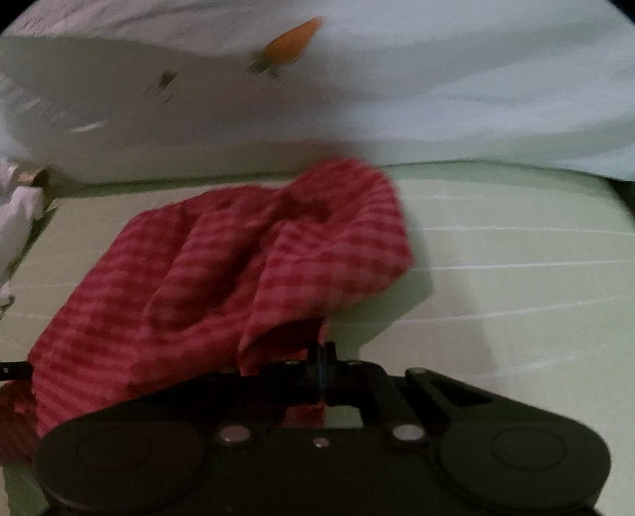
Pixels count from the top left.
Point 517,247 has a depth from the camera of 23.7 cm.
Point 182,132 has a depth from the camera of 28.9 cm.
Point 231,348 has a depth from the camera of 15.8 cm.
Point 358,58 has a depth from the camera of 21.2 cm.
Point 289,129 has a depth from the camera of 28.7 cm.
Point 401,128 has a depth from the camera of 27.8 cm.
